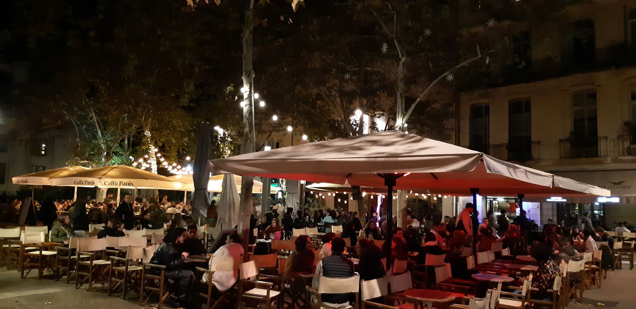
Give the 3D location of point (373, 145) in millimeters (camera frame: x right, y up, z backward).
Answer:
(646, 107, -5812)

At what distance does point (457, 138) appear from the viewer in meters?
25.6

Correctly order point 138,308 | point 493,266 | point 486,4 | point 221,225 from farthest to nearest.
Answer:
point 486,4 > point 221,225 > point 493,266 > point 138,308

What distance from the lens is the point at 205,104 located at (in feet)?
61.7

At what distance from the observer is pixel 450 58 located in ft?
59.5

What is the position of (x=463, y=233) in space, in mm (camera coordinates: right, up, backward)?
(2961, -1622, -10125)

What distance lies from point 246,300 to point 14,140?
52729mm

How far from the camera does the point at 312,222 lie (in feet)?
68.7

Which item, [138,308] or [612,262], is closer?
[138,308]

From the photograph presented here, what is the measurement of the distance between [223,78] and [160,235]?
7794 millimetres

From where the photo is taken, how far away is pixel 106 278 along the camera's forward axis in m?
9.19

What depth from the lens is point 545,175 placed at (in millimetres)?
6875

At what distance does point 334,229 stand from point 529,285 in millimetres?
9025

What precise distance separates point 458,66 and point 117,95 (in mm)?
12173

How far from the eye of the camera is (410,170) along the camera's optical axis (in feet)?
16.3

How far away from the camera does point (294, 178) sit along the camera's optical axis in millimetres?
8422

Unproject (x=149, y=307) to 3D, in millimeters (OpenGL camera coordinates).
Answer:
(-2602, -2368, -7656)

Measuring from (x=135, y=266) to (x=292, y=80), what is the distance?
11.6 metres

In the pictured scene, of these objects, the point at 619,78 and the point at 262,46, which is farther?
the point at 619,78

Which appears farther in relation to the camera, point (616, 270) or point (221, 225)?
point (616, 270)

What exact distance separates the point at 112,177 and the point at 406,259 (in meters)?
7.49

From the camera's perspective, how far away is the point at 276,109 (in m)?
20.4

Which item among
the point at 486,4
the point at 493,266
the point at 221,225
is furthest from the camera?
the point at 486,4
